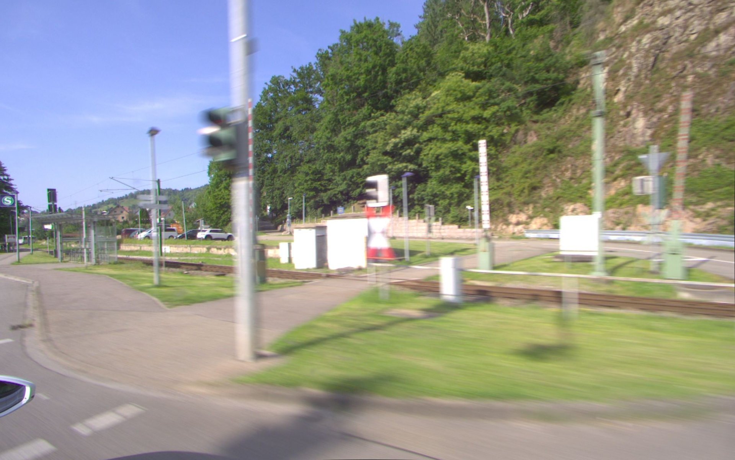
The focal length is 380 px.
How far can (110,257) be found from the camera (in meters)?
22.5

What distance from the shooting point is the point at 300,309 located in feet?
28.4

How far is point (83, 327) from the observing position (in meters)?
6.61

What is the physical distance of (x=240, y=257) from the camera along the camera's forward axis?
460cm

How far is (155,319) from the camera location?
740cm

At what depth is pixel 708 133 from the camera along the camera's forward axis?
2744 cm

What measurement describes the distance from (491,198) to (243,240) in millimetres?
37026

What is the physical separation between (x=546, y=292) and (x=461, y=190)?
28930 mm

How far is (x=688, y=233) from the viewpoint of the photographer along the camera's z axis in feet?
80.8

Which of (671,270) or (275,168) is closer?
(671,270)

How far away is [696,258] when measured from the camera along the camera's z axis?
60.1 ft

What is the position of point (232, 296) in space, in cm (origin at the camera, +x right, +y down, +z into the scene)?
(-375, 158, 1043)

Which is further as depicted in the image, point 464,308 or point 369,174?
point 369,174

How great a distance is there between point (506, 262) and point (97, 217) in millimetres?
22732

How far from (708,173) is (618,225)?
616 centimetres

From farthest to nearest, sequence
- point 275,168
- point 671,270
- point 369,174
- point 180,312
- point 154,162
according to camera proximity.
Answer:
point 275,168 > point 369,174 > point 671,270 > point 154,162 > point 180,312

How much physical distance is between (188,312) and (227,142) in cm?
509

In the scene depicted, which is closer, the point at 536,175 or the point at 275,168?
the point at 536,175

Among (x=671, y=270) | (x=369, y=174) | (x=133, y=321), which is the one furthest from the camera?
(x=369, y=174)

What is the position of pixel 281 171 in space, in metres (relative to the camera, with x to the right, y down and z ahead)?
(-17.10, -12.57, 74.84)

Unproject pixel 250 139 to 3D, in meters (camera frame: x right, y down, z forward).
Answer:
(-1.45, -1.16, 4.66)

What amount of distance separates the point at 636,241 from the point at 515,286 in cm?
1775

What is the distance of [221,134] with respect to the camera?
438 centimetres
